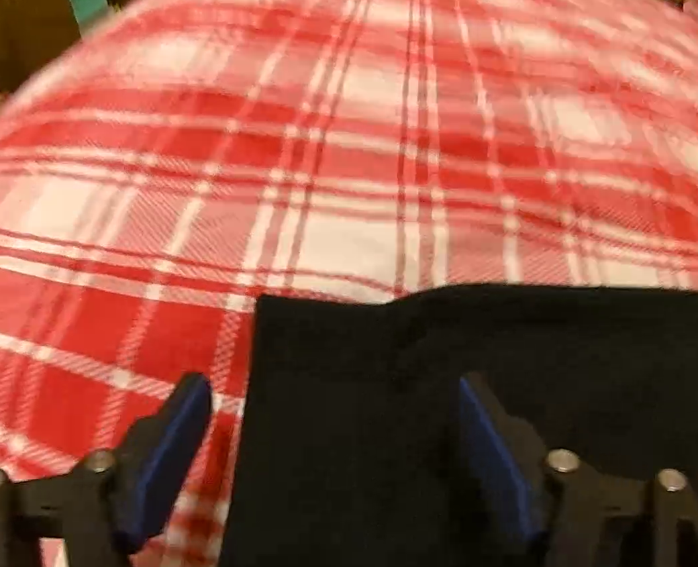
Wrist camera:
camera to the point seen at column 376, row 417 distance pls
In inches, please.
5.3 inches
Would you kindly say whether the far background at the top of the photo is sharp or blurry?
The far background at the top looks blurry.
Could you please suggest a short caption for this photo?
Black cloth on red plaid fabric
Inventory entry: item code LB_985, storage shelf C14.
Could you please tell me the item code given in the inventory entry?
The item code given in the entry is LB_985.
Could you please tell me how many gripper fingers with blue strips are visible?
Two gripper fingers with blue strips are visible.
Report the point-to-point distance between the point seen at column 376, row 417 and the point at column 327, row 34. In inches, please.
12.3 inches
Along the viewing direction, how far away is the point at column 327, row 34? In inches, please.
12.0 inches
